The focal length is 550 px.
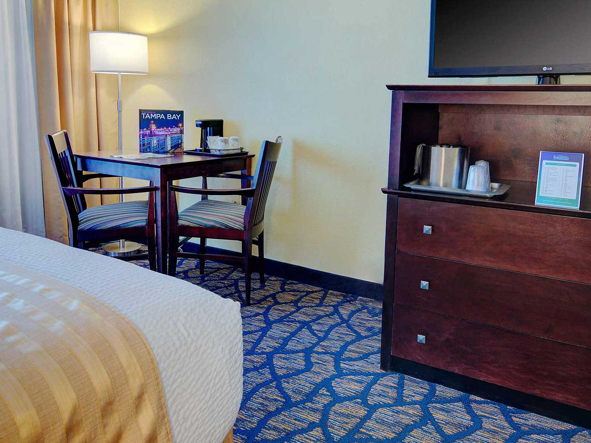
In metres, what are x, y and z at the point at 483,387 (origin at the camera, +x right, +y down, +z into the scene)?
(0.76, 0.68, 2.22)

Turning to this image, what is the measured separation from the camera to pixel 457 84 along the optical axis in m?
2.31

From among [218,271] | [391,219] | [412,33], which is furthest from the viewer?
[218,271]

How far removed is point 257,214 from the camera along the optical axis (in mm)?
3224

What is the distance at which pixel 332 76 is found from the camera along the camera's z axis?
10.9 feet

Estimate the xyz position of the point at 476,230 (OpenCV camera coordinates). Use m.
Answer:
(0.71, 0.04, 2.15)

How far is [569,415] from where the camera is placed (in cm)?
205

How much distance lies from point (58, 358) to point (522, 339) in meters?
1.69

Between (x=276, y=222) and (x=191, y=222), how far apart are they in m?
0.74

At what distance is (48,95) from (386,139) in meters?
2.38

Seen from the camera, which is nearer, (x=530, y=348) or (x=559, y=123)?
(x=530, y=348)

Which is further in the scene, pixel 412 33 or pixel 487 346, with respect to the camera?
pixel 412 33

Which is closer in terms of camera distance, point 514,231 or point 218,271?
point 514,231

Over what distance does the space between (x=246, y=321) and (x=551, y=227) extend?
5.34ft

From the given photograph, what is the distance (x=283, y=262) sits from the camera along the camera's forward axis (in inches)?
147

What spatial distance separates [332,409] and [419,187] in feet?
3.13

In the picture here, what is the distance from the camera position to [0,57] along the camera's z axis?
3725mm

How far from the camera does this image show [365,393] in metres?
2.26

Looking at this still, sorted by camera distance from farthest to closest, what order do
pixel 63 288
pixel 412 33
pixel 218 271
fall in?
pixel 218 271 > pixel 412 33 > pixel 63 288

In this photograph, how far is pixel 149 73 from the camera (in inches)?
167

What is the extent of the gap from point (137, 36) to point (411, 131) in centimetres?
238

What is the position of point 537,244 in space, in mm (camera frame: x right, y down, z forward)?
(906, 86, 2030)

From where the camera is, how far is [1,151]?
379cm
